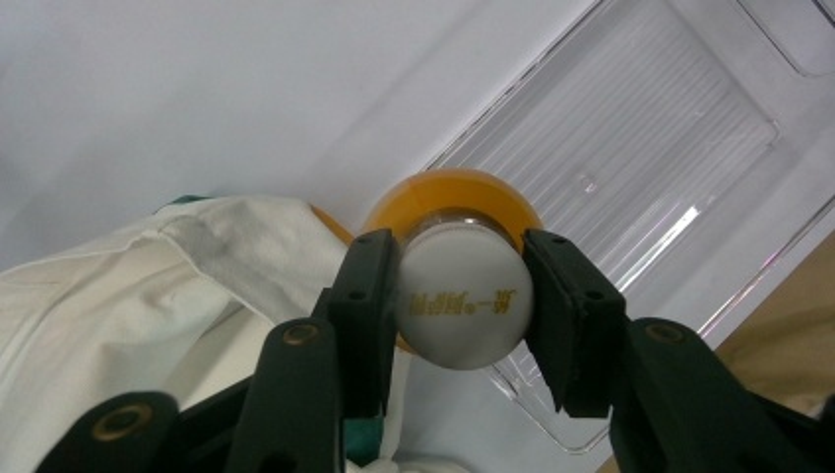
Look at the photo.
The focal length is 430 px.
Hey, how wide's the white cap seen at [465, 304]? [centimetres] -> 2.8 centimetres.
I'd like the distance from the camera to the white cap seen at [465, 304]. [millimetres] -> 91 millimetres.
